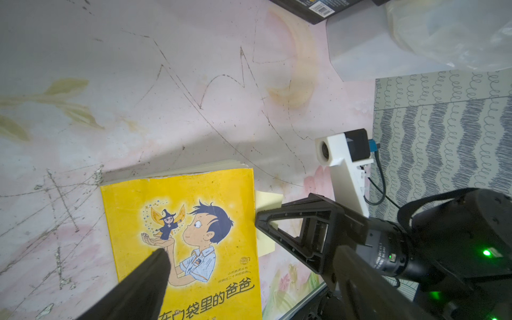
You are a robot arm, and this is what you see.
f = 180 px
How far must the arm move sideways so the gripper is aligned with the pale yellow sticky note @ (269, 200), in centimetres? Roughly is fine.
2 cm to the right
Compute the distance along the gripper's forward axis from the finger tips to the pale yellow sticky note @ (269, 200).
1: 5 cm
2: 11 cm
2
